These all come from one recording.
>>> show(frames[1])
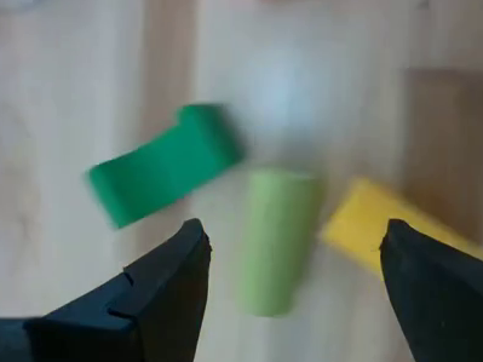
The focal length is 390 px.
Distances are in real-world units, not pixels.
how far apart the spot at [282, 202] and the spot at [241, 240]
45mm.
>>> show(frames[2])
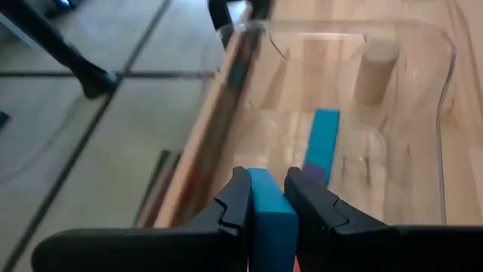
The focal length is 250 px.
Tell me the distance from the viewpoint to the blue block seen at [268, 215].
71mm.
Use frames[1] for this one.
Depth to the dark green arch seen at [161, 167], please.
172mm.
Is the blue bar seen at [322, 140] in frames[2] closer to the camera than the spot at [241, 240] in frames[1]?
No.
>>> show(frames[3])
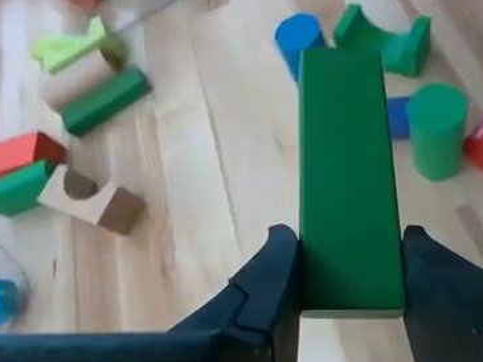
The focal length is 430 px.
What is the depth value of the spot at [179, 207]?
311mm.
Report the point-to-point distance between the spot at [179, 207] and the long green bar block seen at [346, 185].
220mm.
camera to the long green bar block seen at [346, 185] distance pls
103mm.
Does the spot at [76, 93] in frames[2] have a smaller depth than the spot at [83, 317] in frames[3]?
No.
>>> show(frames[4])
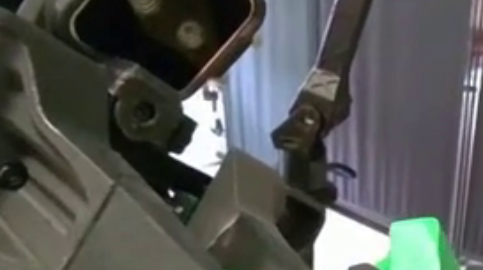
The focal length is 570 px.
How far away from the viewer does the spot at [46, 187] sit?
125mm.
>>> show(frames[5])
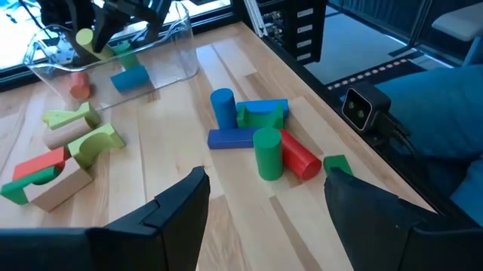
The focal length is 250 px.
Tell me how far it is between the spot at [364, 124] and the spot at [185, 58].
311mm.
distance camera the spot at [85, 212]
288mm.
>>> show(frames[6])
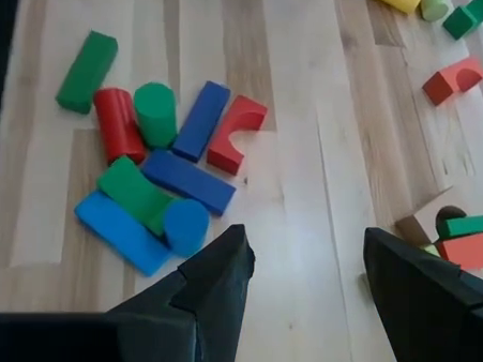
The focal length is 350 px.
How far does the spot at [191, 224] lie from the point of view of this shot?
233mm.
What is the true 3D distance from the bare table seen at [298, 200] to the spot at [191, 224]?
117mm.
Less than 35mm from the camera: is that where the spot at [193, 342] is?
No.
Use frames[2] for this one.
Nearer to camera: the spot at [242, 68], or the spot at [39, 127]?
The spot at [242, 68].
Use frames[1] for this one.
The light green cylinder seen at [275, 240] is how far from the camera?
153mm.
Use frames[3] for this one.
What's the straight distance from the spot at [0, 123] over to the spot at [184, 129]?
197mm.
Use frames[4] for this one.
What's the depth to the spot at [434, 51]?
2028mm.
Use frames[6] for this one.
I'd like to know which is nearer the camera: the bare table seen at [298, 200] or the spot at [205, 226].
The spot at [205, 226].
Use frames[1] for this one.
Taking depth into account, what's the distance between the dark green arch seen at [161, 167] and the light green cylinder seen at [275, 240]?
59mm.
